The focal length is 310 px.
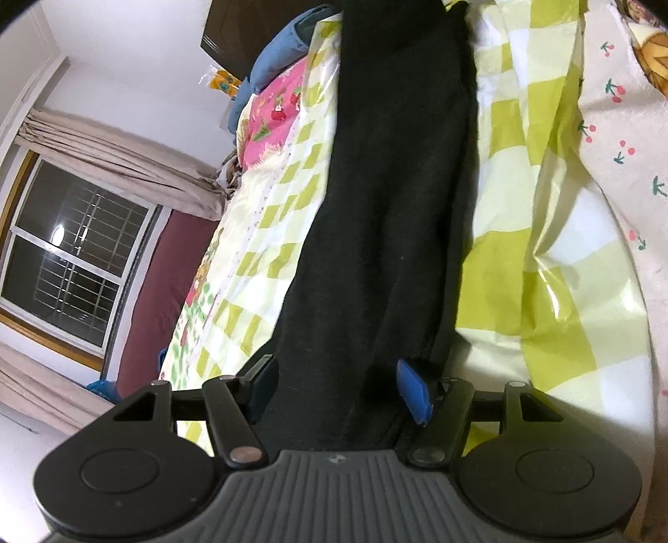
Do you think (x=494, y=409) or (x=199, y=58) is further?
(x=199, y=58)

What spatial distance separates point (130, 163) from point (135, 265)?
0.778 meters

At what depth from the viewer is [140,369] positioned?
76.97 inches

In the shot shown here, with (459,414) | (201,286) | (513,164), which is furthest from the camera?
(201,286)

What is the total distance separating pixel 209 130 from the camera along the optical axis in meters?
2.155

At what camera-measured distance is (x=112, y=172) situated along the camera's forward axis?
1.762 m

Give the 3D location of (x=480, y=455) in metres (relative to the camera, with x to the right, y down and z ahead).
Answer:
(0.032, 0.037, 0.056)

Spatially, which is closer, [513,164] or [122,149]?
[513,164]

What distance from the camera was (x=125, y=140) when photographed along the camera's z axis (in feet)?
5.883

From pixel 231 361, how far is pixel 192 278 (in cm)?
188.6

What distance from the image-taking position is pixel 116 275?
2.093 metres

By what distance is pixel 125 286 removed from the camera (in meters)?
2.059

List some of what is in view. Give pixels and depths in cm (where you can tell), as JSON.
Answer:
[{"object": "cherry-print cloth", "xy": [618, 138]}, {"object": "pink pillow", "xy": [276, 113], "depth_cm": 78.0}]

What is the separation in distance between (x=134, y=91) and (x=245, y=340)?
2.626m

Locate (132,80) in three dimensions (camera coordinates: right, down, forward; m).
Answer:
(-1.612, -1.642, 1.669)

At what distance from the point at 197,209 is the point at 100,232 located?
3.101ft

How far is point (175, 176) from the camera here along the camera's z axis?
1.958 meters

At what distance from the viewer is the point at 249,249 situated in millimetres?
617
